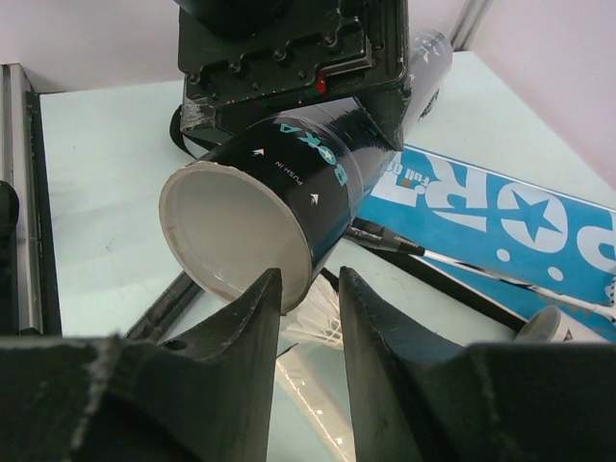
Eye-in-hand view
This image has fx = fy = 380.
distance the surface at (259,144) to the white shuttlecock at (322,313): 7.9 inches.
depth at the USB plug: No USB plug visible.
